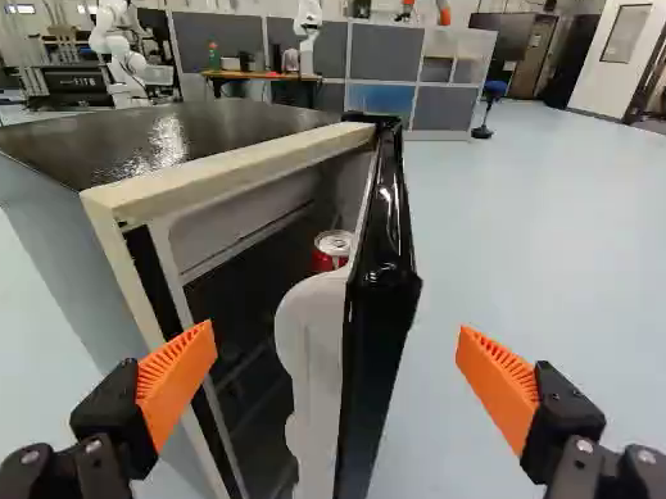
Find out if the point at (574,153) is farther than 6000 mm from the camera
No
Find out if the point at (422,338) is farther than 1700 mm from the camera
No
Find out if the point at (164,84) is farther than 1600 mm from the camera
Yes
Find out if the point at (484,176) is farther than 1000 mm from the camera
Yes
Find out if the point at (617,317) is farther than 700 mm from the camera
Yes
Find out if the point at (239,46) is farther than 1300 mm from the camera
Yes
